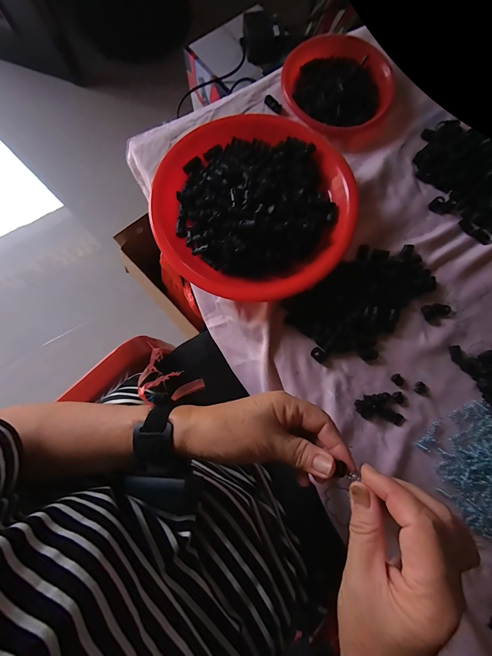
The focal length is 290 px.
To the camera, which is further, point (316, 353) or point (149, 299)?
point (149, 299)

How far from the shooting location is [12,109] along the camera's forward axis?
1.318 m

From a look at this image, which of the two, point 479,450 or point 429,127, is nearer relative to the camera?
point 479,450

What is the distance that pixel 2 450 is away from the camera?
22.8 centimetres

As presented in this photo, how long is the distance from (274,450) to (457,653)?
346 mm

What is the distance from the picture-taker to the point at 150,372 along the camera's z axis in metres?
0.304

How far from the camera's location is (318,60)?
1.425 feet

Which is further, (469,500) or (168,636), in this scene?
(469,500)

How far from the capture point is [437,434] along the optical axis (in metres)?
0.354

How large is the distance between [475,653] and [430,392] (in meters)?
0.277

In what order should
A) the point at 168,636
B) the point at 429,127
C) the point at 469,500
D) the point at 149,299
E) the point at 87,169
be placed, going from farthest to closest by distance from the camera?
the point at 87,169, the point at 149,299, the point at 429,127, the point at 469,500, the point at 168,636

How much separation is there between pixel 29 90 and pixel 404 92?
161.1 centimetres

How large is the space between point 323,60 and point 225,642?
0.723 metres

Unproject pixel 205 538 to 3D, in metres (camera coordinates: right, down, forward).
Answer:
(-0.040, 0.207, 0.282)

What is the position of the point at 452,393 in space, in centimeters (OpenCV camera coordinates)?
(26.2, 8.3, 36.5)

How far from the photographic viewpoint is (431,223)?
1.326 feet

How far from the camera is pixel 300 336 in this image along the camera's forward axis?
37.0cm

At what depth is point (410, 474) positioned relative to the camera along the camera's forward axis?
1.140ft

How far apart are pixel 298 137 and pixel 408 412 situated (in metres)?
0.382

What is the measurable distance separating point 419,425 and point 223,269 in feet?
1.019

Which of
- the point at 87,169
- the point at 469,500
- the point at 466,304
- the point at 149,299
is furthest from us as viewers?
the point at 87,169

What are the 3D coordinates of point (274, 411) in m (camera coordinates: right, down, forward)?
(0.025, 0.073, 0.250)

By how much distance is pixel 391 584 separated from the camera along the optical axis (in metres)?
0.183
